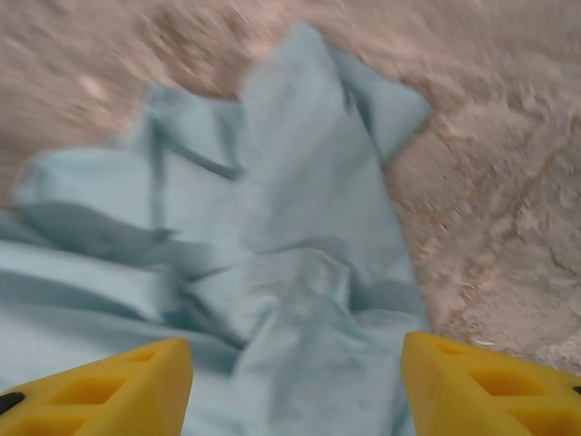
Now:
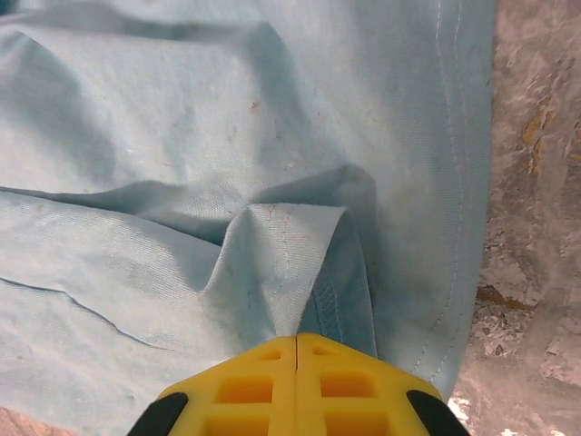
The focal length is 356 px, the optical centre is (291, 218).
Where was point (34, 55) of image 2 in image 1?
[156, 235]
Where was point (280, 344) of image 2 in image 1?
moved
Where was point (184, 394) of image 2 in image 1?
on the gripper
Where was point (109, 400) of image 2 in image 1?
out of view
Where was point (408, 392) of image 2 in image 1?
on the gripper
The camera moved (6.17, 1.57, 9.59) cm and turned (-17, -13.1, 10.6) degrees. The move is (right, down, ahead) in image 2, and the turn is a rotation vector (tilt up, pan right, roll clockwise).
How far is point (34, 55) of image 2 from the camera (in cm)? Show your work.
In image 1: (156, 235)
Lens distortion: small
With the camera's turn undone = (156, 235) rotated by (17, 13.1, -10.6) degrees = (237, 146)
Shift in x = 237 - 34 = 203 px
Pixels from centre = 237 - 291 = -54 px
Depth = (focal length × move right - pixels from centre × move ahead) / shift = (356 × 6.17 - (-54) × 9.59) / 203 = (2196.52 - (-517.86)) / 203 = 2714.38 / 203 = 13.4 cm
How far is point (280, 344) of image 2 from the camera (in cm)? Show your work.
In image 1: it moved, so can't triangulate
Estimated depth ≈ 8.4 cm
